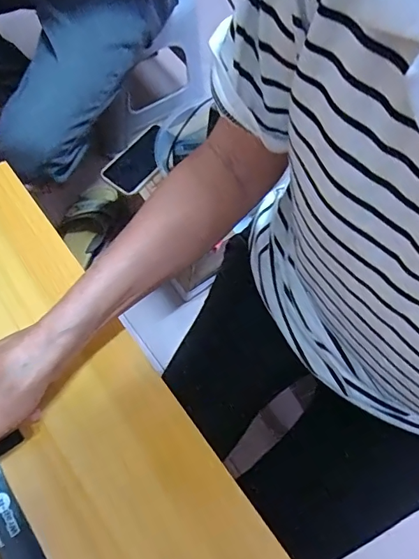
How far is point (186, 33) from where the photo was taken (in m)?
0.939

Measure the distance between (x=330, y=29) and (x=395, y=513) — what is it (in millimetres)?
417

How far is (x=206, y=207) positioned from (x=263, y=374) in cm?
23.4

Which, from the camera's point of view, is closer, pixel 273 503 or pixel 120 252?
pixel 120 252

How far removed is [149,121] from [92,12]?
0.354 metres

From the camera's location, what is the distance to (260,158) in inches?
14.06

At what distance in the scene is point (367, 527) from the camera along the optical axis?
0.440 m

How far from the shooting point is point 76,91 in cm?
67.4

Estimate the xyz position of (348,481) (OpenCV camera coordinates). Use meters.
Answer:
(0.129, 0.194, 0.466)

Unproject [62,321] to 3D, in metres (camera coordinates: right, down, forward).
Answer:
(-0.102, 0.028, 0.299)

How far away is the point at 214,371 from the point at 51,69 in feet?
1.759

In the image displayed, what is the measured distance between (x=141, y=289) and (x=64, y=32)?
1.853ft

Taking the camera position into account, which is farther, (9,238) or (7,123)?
(7,123)

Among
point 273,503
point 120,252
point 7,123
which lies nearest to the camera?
point 120,252

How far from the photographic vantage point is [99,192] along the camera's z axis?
991 millimetres

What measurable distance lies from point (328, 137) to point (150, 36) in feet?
2.231

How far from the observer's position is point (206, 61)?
1045 millimetres

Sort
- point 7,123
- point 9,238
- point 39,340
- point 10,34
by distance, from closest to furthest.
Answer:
point 39,340 → point 9,238 → point 7,123 → point 10,34

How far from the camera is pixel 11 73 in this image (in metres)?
1.044

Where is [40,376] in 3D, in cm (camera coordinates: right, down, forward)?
(-11.4, 6.4, 28.8)

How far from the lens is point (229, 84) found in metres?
0.287

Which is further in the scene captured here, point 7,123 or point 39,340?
point 7,123

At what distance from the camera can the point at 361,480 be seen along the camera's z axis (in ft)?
1.530
